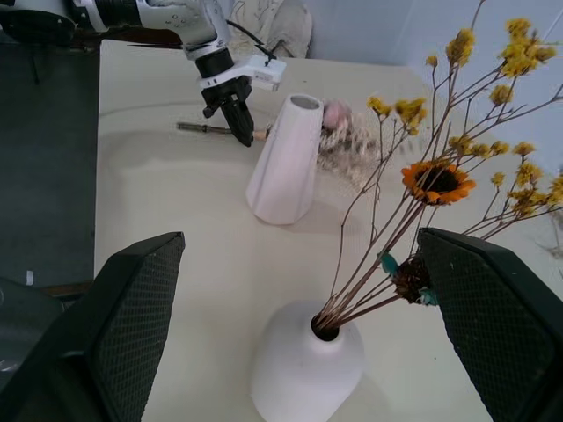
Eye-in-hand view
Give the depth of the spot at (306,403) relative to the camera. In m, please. 0.219 m
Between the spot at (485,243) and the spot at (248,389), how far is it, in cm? 24.2 cm
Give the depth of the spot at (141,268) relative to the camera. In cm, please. 7.1 cm
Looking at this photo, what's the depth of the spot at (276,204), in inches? 15.4 in
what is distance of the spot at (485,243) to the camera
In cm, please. 8.1 cm
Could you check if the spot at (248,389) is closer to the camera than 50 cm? Yes
